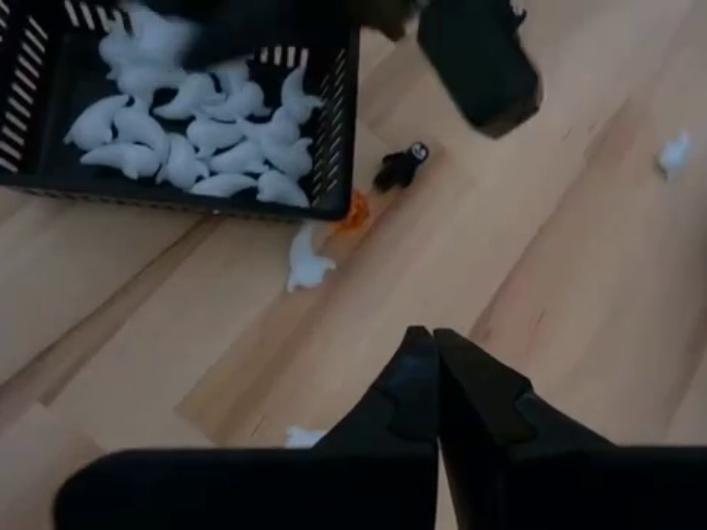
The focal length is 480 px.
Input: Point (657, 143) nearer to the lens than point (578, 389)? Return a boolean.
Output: false
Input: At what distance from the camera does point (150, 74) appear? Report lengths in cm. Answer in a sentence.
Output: The estimated depth of point (150, 74) from the camera is 24.4 cm.
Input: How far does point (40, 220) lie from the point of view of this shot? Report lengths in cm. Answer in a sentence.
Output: The estimated depth of point (40, 220) from the camera is 23.1 cm.
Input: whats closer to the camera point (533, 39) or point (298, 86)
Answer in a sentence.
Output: Depth-wise, of point (533, 39) and point (298, 86), the nearer is point (298, 86).
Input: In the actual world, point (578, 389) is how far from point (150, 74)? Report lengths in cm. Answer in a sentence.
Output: The straight-line distance between point (578, 389) and point (150, 74) is 28.6 cm.
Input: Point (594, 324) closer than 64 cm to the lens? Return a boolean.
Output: true
